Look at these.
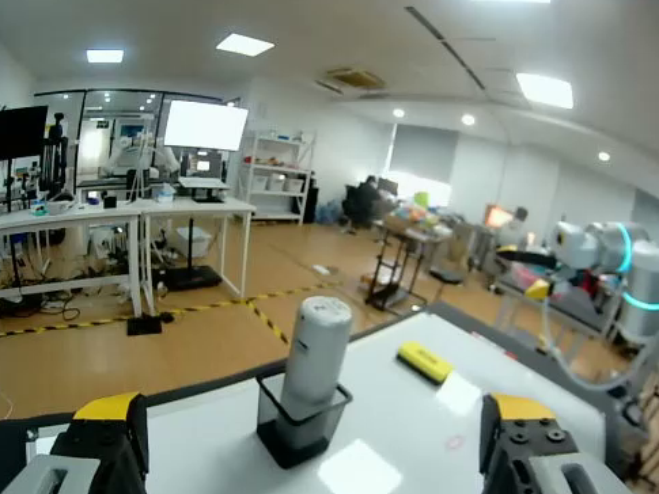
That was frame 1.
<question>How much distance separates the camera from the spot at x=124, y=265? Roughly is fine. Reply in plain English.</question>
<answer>The estimated depth of the spot at x=124, y=265 from the camera is 2.2 m.</answer>
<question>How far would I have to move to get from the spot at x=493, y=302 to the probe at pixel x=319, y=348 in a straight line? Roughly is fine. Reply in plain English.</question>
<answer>The direct distance between the spot at x=493, y=302 and the probe at pixel x=319, y=348 works out to 3.8 m.</answer>
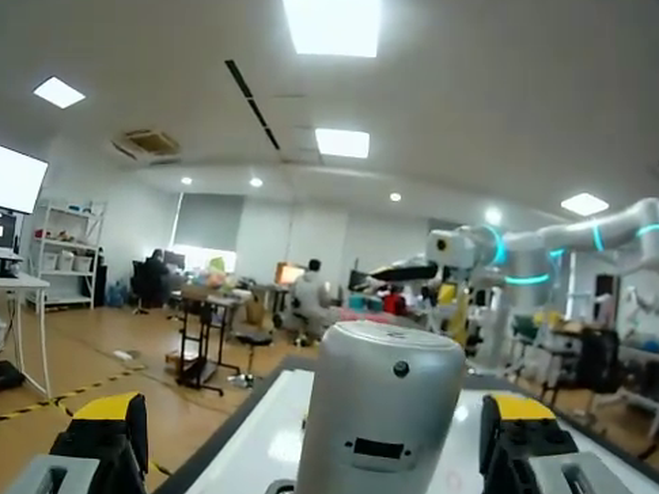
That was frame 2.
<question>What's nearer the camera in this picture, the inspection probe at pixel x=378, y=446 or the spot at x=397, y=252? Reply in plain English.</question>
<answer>Of the inspection probe at pixel x=378, y=446 and the spot at x=397, y=252, the one in front from the camera's view is the inspection probe at pixel x=378, y=446.</answer>
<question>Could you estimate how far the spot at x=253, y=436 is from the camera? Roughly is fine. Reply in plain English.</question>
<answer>The estimated depth of the spot at x=253, y=436 from the camera is 0.3 m.</answer>
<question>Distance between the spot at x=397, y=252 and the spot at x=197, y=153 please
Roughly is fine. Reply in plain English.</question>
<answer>The spot at x=397, y=252 and the spot at x=197, y=153 are 3.6 m apart.</answer>
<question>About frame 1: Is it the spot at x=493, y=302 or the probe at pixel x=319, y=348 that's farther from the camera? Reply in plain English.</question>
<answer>Between the probe at pixel x=319, y=348 and the spot at x=493, y=302, the one that lies farther from the camera is the spot at x=493, y=302.</answer>
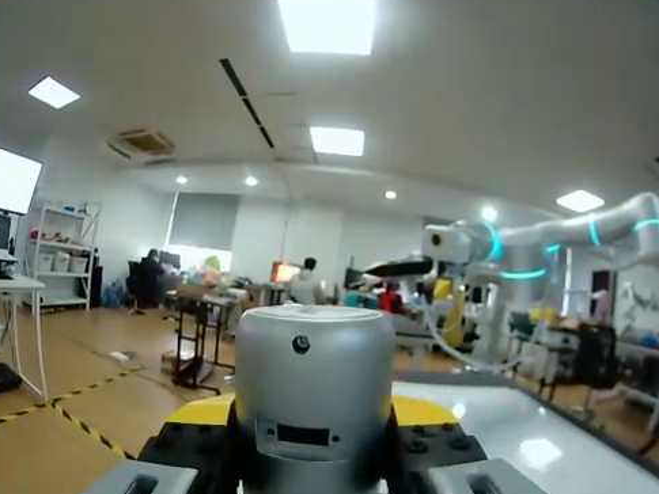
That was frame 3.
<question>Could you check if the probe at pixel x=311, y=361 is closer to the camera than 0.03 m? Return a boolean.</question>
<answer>false</answer>
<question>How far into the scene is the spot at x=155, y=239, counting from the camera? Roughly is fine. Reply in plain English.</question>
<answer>The depth at the spot at x=155, y=239 is 4.9 m.</answer>
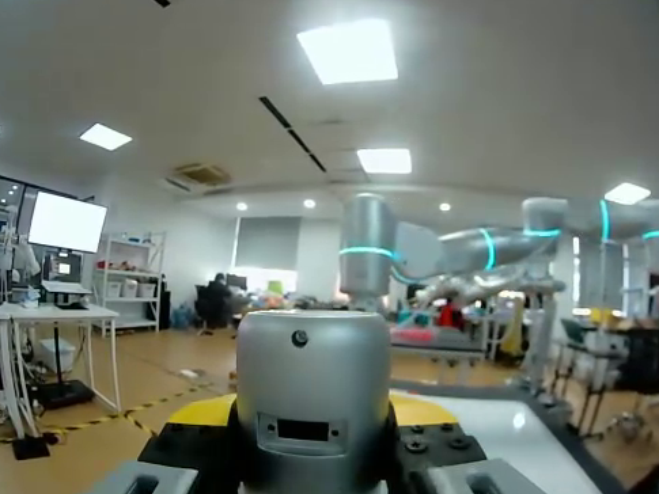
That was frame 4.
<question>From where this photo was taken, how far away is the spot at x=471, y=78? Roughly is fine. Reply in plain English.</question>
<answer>The camera sees the spot at x=471, y=78 at a depth of 1.8 m.</answer>
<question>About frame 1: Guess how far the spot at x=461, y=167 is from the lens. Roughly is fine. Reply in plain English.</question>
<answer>Relative to the camera, the spot at x=461, y=167 sits at a depth of 4.5 m.</answer>
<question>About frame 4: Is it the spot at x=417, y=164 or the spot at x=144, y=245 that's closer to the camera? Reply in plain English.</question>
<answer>Of the two, the spot at x=417, y=164 and the spot at x=144, y=245, the one nearest the camera is the spot at x=417, y=164.</answer>
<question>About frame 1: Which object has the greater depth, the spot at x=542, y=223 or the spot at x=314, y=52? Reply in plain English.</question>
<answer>Of the two, the spot at x=542, y=223 and the spot at x=314, y=52, the farther is the spot at x=542, y=223.</answer>
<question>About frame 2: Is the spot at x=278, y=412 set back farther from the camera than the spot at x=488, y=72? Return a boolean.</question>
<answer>false</answer>
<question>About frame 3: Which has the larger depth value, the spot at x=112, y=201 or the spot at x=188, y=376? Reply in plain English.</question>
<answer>Between the spot at x=112, y=201 and the spot at x=188, y=376, the object deeper in the scene is the spot at x=112, y=201.</answer>
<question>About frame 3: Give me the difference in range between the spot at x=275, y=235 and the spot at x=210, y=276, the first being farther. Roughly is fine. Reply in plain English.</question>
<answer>Measured from the camera, the spot at x=275, y=235 sits behind the spot at x=210, y=276 by 2.9 m.</answer>
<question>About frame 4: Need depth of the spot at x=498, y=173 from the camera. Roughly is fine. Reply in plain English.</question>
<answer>The range from the camera to the spot at x=498, y=173 is 3.2 m.</answer>
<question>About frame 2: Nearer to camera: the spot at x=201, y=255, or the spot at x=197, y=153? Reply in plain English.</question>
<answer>Between the spot at x=201, y=255 and the spot at x=197, y=153, the lens is nearest to the spot at x=197, y=153.</answer>
